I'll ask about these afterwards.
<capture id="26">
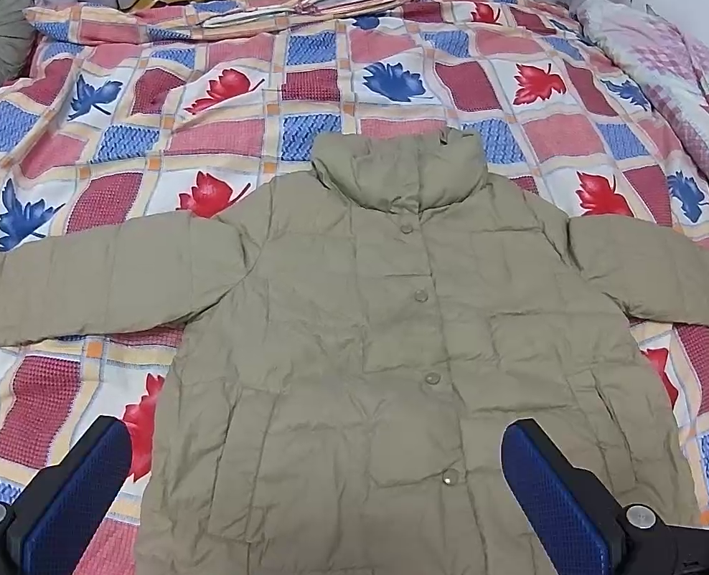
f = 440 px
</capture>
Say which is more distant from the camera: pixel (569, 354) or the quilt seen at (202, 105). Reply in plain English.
The quilt seen at (202, 105), I'd say.

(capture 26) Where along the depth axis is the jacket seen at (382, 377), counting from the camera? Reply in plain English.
The jacket seen at (382, 377) sits about 43.3 centimetres away.

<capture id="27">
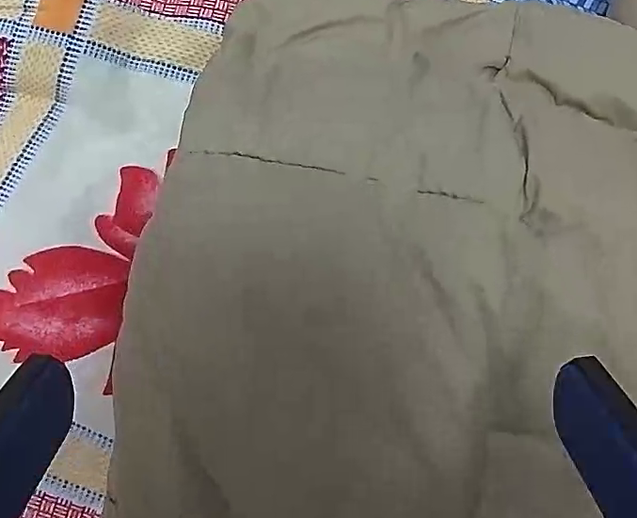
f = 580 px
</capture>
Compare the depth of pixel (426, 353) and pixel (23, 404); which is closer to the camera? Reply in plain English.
Should be pixel (23, 404).

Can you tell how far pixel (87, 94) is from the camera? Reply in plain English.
Its depth is about 21.7 centimetres.

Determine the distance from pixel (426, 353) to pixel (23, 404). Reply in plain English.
Close to 10.2 centimetres.

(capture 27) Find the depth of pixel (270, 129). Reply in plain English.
Maybe 17.6 centimetres.

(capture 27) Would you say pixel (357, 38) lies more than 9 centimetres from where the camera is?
yes

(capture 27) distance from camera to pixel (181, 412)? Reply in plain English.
Around 15.3 centimetres.

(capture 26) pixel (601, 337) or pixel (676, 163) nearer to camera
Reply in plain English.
Pixel (601, 337), by the look of it.

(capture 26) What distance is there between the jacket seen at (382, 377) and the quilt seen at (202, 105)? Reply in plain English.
53.6 centimetres or so.

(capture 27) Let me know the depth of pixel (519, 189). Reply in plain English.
Roughly 16.6 centimetres from the viewpoint.

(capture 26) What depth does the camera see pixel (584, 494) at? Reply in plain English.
Looks like 7.7 centimetres.

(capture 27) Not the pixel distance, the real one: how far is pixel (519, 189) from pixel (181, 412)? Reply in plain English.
Roughly 11.6 centimetres in a straight line.

